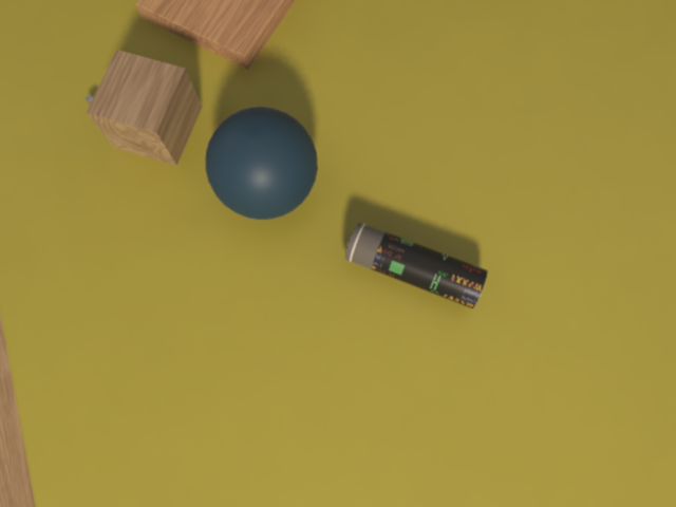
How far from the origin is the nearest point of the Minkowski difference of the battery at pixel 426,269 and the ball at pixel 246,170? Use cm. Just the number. 3
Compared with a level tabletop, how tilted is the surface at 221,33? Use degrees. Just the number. 0
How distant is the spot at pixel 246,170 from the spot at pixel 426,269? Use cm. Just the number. 10
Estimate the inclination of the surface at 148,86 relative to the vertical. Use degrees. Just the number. 90
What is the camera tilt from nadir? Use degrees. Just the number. 17
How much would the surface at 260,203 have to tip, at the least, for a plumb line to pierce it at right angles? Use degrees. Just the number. 68
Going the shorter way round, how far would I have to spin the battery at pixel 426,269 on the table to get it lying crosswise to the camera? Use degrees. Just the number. 22
